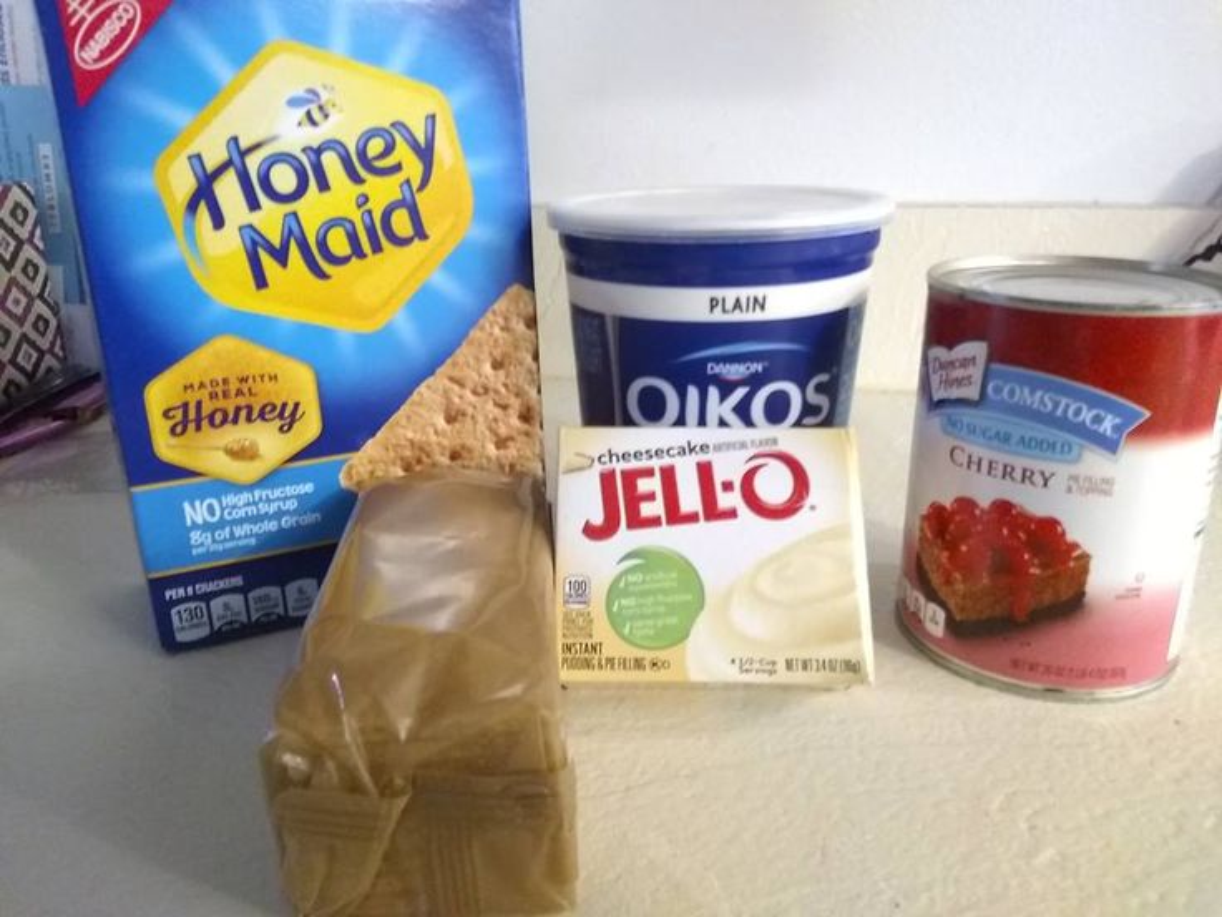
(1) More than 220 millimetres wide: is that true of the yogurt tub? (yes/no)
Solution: no
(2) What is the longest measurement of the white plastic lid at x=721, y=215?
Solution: 112 millimetres
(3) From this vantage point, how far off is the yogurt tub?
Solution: 492 millimetres
